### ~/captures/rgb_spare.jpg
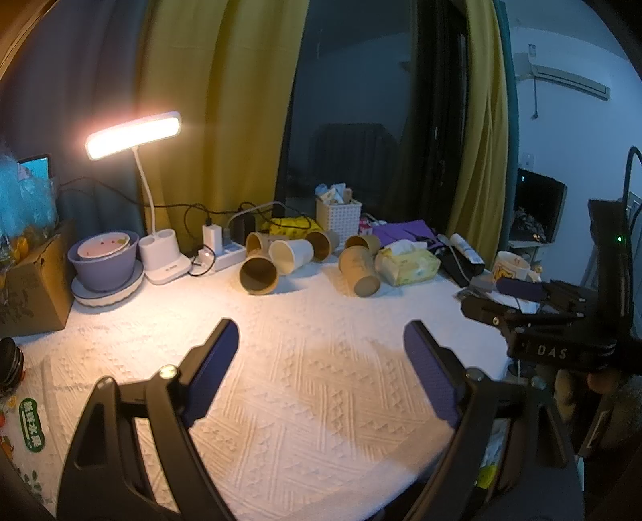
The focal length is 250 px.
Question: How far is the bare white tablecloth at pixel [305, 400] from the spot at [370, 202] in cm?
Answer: roughly 93.2 centimetres

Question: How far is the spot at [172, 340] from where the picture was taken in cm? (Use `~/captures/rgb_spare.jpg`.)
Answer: roughly 29.0 centimetres

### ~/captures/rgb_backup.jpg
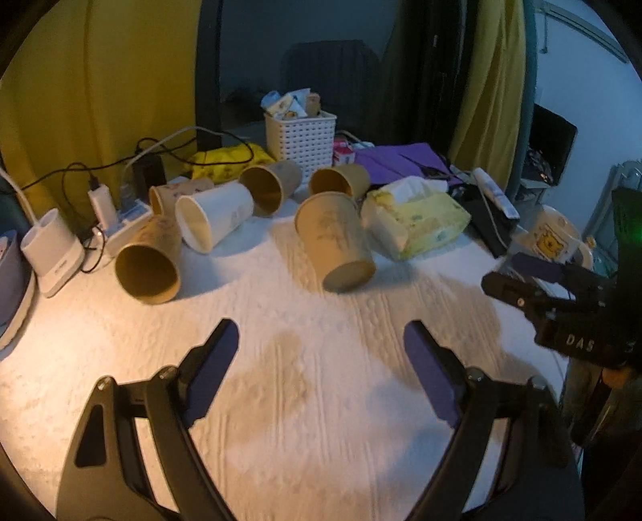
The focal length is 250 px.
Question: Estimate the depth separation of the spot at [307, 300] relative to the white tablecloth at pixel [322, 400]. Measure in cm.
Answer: roughly 6.9 centimetres

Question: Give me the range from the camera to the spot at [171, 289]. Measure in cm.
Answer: roughly 21.6 centimetres

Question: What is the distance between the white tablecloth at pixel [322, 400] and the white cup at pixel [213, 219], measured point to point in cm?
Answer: roughly 19.9 centimetres

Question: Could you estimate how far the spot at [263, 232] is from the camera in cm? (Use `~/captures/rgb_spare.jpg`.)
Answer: roughly 60.5 centimetres

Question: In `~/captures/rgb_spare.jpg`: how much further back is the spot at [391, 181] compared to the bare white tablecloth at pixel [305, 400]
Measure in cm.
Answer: roughly 86.6 centimetres

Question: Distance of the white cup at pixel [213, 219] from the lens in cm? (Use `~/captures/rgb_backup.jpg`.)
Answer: roughly 23.5 centimetres

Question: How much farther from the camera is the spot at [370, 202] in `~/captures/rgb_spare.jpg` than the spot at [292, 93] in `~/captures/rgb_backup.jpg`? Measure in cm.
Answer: 70.0 centimetres

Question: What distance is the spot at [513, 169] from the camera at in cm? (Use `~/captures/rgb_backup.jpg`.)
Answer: roughly 70.2 centimetres

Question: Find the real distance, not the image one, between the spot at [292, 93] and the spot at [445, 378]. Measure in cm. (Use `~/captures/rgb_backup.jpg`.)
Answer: roughly 43.2 centimetres

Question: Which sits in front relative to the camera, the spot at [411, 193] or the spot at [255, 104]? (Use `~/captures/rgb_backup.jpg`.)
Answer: the spot at [411, 193]

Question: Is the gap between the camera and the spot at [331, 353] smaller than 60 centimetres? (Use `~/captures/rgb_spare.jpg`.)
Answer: yes

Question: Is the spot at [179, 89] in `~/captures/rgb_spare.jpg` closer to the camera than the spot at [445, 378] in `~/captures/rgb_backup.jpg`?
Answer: no

